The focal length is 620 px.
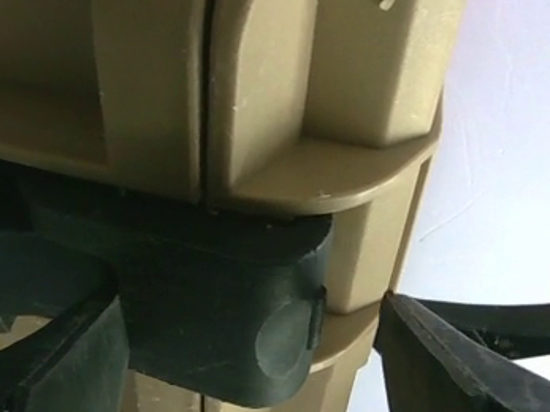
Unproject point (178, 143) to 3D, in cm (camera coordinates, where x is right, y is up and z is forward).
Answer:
(-1.9, 1.2, 12.2)

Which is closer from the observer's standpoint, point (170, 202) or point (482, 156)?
point (170, 202)

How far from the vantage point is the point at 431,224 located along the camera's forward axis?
88.2cm

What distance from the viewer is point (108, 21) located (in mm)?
111

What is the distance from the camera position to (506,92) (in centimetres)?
80.1

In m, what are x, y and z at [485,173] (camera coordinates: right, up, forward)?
(0.284, 0.043, 0.842)

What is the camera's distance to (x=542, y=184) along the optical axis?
82.9 cm

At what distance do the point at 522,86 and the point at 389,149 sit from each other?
725 millimetres

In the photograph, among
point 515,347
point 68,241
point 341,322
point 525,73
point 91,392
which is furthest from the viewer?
point 525,73

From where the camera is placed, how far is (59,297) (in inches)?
5.66

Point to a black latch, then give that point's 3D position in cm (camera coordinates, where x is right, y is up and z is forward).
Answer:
(221, 293), at (-1.1, -1.8, 12.6)

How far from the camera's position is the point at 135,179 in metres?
0.13

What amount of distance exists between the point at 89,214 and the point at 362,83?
6.4 centimetres

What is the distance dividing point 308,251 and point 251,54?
0.128 ft

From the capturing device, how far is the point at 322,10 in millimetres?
126

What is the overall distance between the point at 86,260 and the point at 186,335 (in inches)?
1.08

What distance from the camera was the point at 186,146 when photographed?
12.2 centimetres

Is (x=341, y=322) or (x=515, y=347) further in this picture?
(x=515, y=347)
